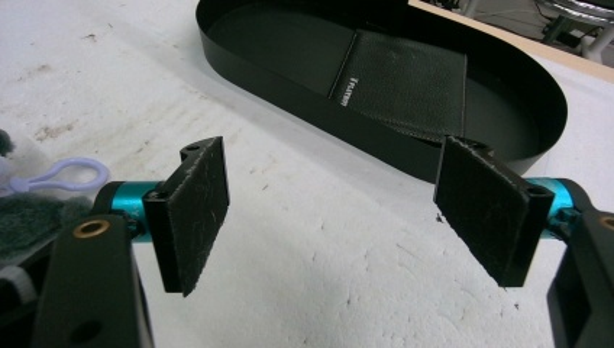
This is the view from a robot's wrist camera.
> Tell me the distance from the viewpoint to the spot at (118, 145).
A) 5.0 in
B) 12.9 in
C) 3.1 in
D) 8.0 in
D) 8.0 in
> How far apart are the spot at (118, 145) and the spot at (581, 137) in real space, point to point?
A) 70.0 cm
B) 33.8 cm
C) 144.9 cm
B) 33.8 cm
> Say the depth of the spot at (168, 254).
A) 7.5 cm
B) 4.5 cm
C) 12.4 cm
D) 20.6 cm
A) 7.5 cm
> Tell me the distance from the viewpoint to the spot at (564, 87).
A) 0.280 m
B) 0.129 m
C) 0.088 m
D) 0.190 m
A) 0.280 m
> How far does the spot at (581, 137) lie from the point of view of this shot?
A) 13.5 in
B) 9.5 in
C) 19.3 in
B) 9.5 in
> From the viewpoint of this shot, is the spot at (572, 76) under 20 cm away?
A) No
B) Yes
A) No
